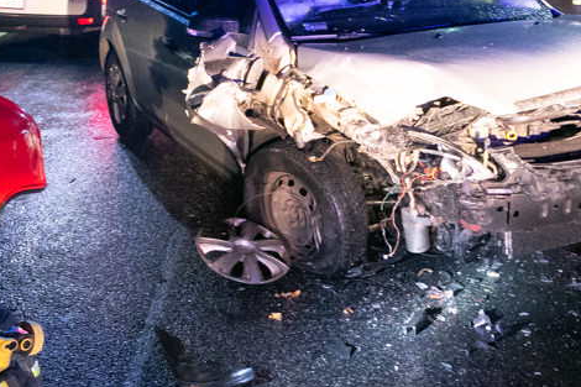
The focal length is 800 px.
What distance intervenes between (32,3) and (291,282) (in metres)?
7.24

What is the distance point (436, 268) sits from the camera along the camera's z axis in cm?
401

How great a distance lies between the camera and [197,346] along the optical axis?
341 centimetres

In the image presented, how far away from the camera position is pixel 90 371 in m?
3.25

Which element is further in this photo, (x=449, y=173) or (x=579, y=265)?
(x=579, y=265)

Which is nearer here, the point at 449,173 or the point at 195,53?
the point at 449,173

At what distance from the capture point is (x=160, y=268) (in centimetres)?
414

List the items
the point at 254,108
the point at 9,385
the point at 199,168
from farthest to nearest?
the point at 199,168 > the point at 254,108 > the point at 9,385

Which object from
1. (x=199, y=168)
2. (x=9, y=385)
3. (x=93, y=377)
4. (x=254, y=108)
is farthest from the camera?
(x=199, y=168)

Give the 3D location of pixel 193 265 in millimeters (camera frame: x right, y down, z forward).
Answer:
(-505, 372, 4172)

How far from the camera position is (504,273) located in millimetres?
3955

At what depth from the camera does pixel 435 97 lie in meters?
3.31

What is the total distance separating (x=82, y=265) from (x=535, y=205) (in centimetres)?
232

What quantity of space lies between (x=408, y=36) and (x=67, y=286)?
6.84 feet

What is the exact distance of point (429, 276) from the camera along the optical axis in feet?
12.9

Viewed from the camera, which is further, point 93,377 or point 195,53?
point 195,53

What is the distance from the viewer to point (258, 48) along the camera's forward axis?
392cm

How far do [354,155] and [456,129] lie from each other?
49 centimetres

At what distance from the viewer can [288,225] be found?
12.9 ft

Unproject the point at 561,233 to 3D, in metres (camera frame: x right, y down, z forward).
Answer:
(1.15, 0.17, 3.40)

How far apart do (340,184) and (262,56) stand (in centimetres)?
77

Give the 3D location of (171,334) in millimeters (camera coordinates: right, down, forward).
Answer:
(-522, 616, 3516)

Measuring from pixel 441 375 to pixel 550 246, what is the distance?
0.75 metres
